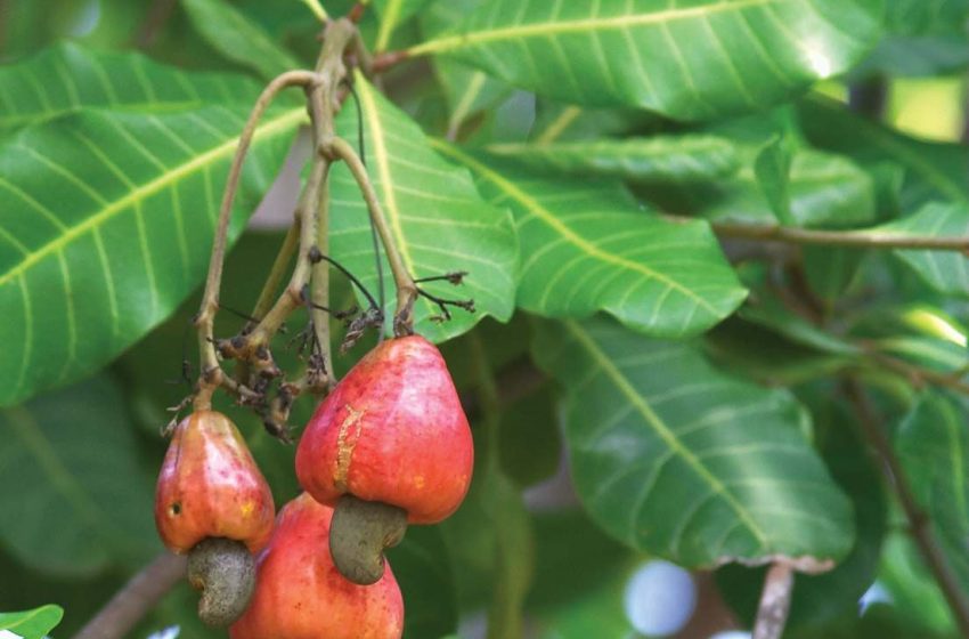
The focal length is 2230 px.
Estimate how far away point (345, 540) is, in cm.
63.3
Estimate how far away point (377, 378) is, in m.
0.640
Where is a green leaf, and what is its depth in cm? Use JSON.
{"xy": [691, 454], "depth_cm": 92.7}
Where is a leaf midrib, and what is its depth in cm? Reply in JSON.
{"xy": [566, 229], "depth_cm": 87.4}
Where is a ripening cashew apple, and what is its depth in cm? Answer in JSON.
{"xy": [385, 452], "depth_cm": 62.8}
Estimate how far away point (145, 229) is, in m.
0.839
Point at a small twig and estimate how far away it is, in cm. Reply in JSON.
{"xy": [222, 228], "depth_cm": 67.7}
